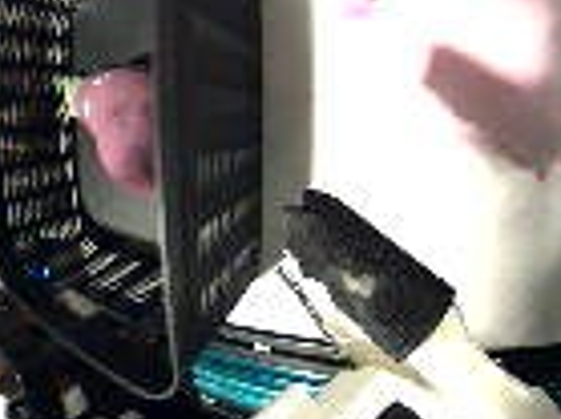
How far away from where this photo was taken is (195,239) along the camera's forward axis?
161 mm

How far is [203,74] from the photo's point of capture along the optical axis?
14.5cm

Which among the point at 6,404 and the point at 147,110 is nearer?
the point at 147,110

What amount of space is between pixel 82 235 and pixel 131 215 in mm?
94

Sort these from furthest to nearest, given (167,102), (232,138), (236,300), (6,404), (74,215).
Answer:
(6,404), (74,215), (236,300), (232,138), (167,102)

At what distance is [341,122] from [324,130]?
0.014m

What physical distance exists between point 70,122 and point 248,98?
0.888 feet

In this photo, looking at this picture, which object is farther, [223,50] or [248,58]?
[248,58]

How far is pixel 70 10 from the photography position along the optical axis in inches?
10.63

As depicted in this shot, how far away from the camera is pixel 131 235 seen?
1.122 feet

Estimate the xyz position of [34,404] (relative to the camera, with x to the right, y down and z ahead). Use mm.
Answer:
(-594, 548, 548)

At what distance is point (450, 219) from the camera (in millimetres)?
219

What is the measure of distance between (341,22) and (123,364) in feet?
1.026

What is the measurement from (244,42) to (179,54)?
3.41 inches

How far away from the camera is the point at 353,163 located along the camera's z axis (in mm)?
232

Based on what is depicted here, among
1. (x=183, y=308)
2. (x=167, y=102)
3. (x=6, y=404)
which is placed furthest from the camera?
(x=6, y=404)

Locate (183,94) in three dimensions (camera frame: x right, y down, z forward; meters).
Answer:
(-0.043, -0.053, 0.128)

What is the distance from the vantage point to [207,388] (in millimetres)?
430

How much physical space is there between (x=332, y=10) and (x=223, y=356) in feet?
1.376

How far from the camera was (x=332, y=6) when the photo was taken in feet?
0.662

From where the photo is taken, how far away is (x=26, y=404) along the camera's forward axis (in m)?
0.526

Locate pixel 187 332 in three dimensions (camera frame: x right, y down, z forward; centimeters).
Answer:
(-5.0, 7.2, 16.4)
